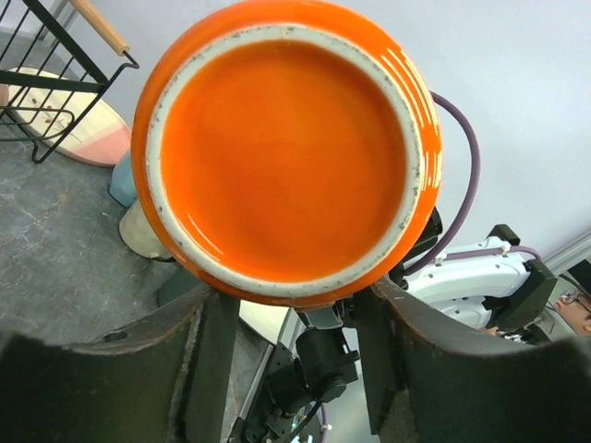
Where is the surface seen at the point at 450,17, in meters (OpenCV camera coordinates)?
(0.260, -0.359, 0.622)

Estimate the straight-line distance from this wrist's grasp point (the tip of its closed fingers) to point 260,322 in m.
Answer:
0.484

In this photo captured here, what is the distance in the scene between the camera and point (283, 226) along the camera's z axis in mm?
101

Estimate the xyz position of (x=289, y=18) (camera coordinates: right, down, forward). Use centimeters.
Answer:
(-0.3, -4.9, 8.6)

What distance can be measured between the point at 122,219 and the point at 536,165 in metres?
0.734

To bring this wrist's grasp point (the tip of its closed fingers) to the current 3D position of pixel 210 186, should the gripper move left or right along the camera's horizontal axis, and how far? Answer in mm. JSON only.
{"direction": "left", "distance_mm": 23}

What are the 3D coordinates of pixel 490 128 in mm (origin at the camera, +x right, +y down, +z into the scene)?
(357, -178, 674)

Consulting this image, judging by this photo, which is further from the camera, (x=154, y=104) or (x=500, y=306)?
(x=500, y=306)

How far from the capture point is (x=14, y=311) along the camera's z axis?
0.344 metres

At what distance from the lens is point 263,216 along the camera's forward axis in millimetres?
100

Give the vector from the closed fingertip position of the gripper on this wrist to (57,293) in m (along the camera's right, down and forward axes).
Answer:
(-0.262, 0.058, 0.238)

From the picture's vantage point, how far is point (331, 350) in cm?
46.3

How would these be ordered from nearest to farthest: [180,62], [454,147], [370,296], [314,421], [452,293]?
[180,62] → [370,296] → [452,293] → [314,421] → [454,147]

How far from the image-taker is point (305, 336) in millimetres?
485

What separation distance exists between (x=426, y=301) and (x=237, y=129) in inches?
2.72

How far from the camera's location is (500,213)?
2.368 feet

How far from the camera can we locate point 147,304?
0.315ft

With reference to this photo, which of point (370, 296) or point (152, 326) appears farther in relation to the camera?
point (370, 296)

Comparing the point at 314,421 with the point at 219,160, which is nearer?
the point at 219,160

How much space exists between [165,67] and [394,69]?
0.187ft

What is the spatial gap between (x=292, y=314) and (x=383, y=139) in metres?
0.664

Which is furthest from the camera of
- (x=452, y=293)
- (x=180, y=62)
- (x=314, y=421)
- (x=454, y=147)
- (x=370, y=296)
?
(x=454, y=147)

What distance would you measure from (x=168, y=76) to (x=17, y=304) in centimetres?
37.5

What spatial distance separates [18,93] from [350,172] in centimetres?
51.0

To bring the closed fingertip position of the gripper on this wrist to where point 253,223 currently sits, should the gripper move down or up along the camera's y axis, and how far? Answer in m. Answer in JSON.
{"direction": "up", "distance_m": 0.018}

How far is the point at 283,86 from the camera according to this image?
0.303ft

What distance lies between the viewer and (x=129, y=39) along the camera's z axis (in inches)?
27.59
